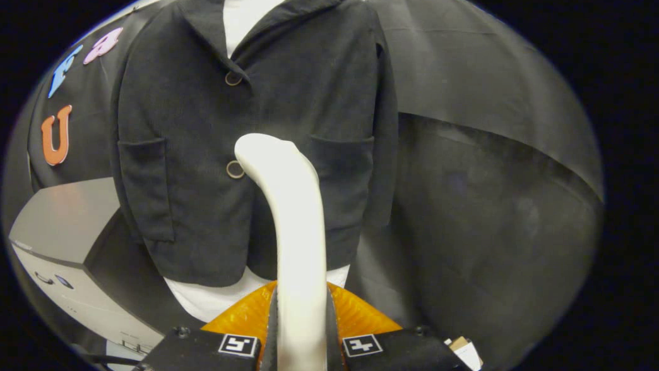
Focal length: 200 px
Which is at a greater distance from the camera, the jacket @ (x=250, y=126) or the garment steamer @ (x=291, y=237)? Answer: The jacket
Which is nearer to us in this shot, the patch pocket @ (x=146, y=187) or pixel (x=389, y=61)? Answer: The patch pocket @ (x=146, y=187)
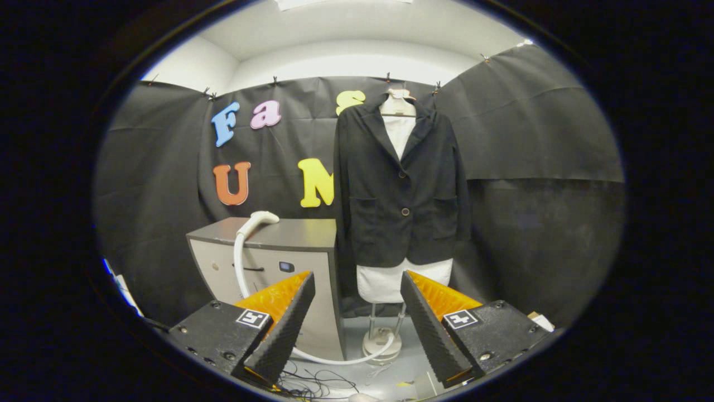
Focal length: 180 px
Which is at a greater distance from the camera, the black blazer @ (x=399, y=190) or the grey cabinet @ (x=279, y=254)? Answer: The black blazer
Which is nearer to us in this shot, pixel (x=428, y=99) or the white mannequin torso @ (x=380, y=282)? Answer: The white mannequin torso @ (x=380, y=282)
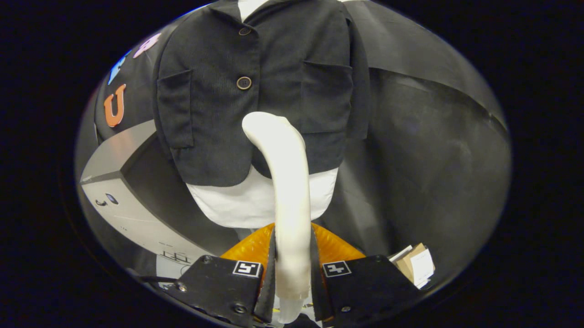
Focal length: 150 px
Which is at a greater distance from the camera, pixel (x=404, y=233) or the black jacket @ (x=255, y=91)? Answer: Pixel (x=404, y=233)
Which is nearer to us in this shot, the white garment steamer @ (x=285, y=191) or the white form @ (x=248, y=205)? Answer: The white garment steamer
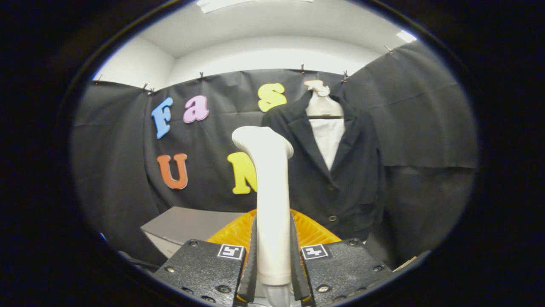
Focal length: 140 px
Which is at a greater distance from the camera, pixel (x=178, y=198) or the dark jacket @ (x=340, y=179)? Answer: Pixel (x=178, y=198)
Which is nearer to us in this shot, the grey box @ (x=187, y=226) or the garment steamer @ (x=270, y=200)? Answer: The garment steamer
